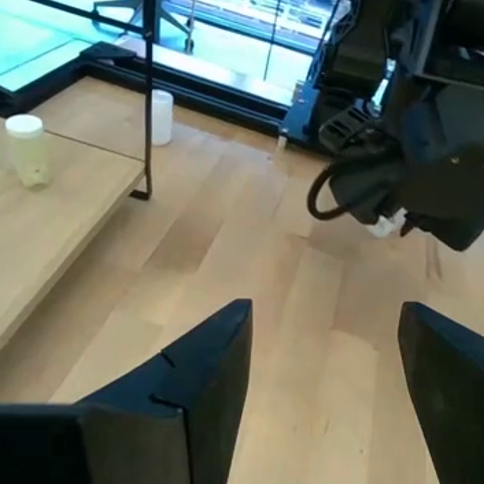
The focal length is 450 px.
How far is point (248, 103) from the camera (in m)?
0.685
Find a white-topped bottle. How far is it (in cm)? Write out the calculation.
Pixel: (29, 154)
Endpoints: (24, 116), (32, 188)
Span in the image = sqrt((32 - 24)**2 + (188 - 116)**2) = 72 px
Physical span ~ 6.4 cm
Distance = focal length * physical span / span in the image = 450 * 6.4 / 72 = 40.0 cm
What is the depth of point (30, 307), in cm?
32.1
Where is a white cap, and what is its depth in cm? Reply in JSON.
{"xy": [23, 125], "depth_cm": 35.6}
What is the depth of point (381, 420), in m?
0.364
